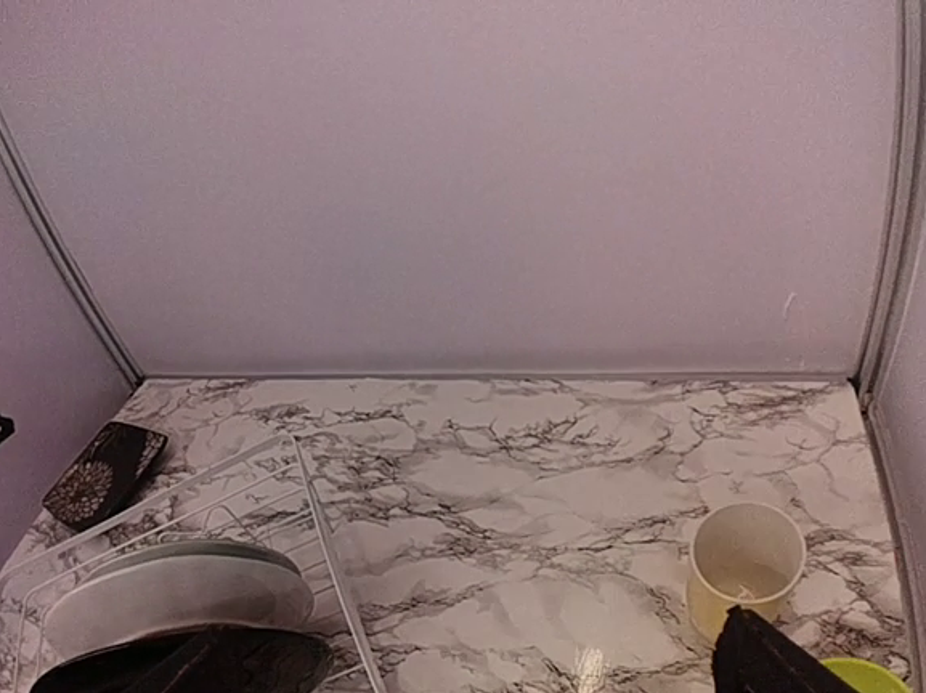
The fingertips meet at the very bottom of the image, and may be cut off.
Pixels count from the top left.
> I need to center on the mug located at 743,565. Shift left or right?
right
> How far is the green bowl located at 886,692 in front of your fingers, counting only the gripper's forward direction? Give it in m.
0.062
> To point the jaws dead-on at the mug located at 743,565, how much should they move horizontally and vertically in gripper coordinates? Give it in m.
right 0.209; down 0.200
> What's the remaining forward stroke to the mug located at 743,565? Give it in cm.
20.9
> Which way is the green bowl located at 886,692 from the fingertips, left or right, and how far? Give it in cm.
right 25.0
